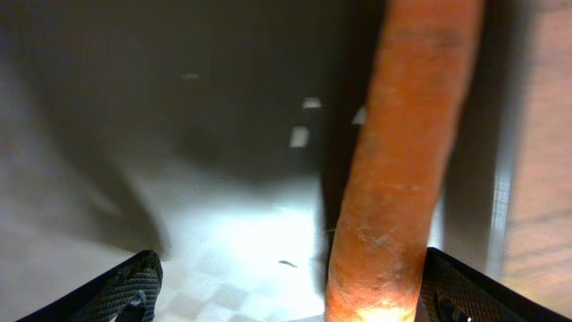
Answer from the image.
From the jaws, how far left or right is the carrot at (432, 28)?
Something like 0.034 meters right.
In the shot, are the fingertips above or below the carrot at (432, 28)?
The fingertips appear below the carrot at (432, 28) in the shot.
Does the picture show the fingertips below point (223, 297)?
No.
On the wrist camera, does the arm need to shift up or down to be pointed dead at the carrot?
That's a move up.
